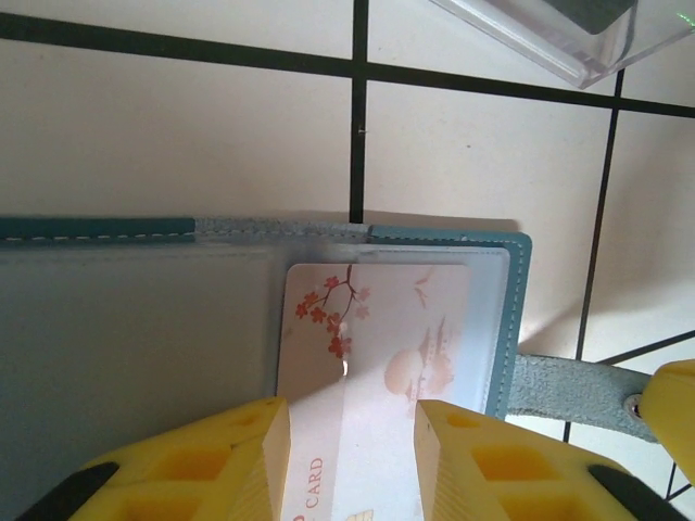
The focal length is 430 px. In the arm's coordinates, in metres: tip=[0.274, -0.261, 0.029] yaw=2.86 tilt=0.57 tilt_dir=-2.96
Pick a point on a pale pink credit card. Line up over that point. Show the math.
Pale pink credit card: pixel (373, 331)
Going straight down, the gripper lands at: (321, 389)
Gap right in the image ≈ 0.014 m
Gap up in the image ≈ 0.012 m
Image right, in the arm's axes = (cos(yaw), sin(yaw)) = (cos(2.86), sin(2.86)) = (-0.961, 0.278)
Image up, in the arm's axes = (-sin(yaw), cos(yaw)) = (-0.278, -0.961)
Move = gap right × image right + gap up × image up = 0.014 × (-0.961, 0.278) + 0.012 × (-0.278, -0.961) = (-0.017, -0.008) m
New position = tip + move = (0.274, -0.261) + (-0.017, -0.008) = (0.257, -0.269) m
Distance to move = √((-0.017)² + (-0.008)²) = 0.019 m
Lined up already (within 0.02 m)? 0.019 < 0.02, so yes
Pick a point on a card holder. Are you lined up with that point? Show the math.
Card holder: pixel (141, 322)
Going straight down, the gripper lands at: (321, 389)
Gap right in the image ≈ -0.038 m
Gap up in the image ≈ 0.022 m
Image right, in the arm's axes = (cos(yaw), sin(yaw)) = (cos(2.86), sin(2.86)) = (-0.961, 0.278)
Image up, in the arm's axes = (-sin(yaw), cos(yaw)) = (-0.278, -0.961)
Move = gap right × image right + gap up × image up = -0.038 × (-0.961, 0.278) + 0.022 × (-0.278, -0.961) = (0.030, -0.032) m
New position = tip + move = (0.274, -0.261) + (0.030, -0.032) = (0.304, -0.293) m
Distance to move = √(0.030² + (-0.032)²) = 0.044 m
Lined up (within 0.02 m)? 0.044 ≥ 0.02, so no
